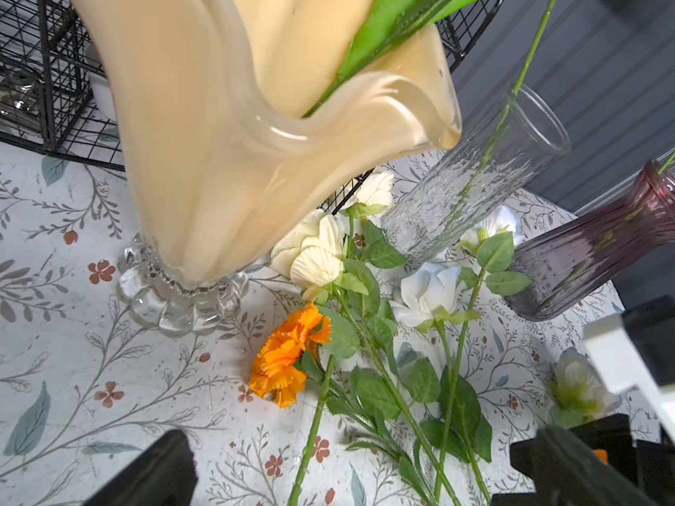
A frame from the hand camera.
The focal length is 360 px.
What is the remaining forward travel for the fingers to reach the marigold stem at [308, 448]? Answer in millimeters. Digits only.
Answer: 92
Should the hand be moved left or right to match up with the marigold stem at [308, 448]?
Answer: left
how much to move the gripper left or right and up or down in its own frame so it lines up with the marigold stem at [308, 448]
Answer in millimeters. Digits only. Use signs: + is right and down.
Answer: [-34, 134]
